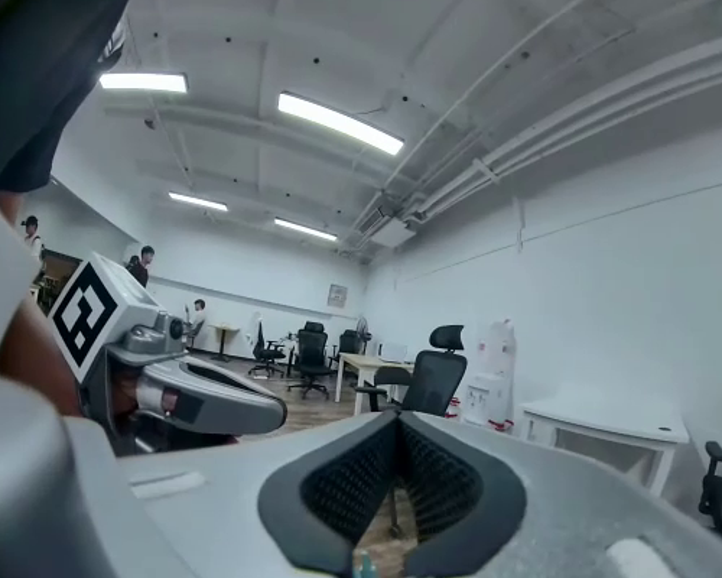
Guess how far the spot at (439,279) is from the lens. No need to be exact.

Approx. 2.80 m

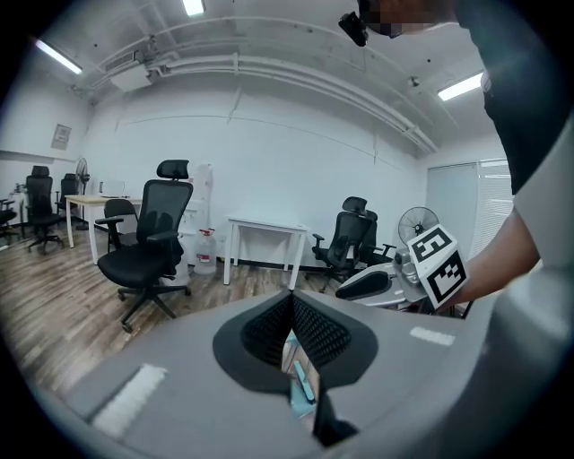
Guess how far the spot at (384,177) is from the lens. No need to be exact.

Approx. 1.98 m

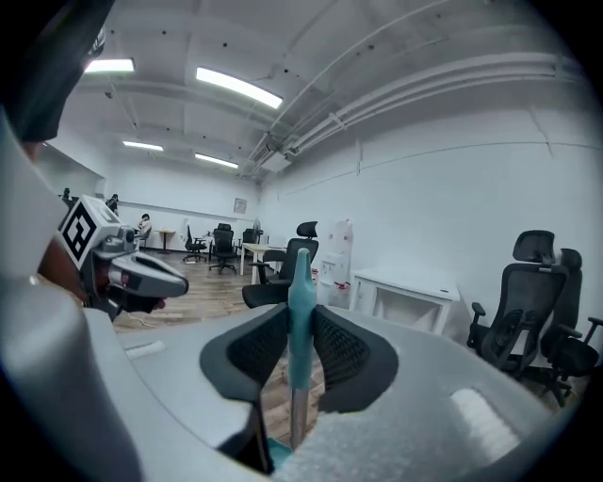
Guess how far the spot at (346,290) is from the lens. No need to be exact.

Approx. 1.60 m

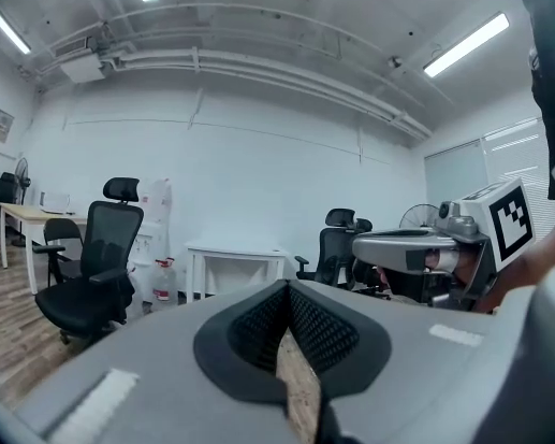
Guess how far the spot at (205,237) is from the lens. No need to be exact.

Approx. 1.68 m

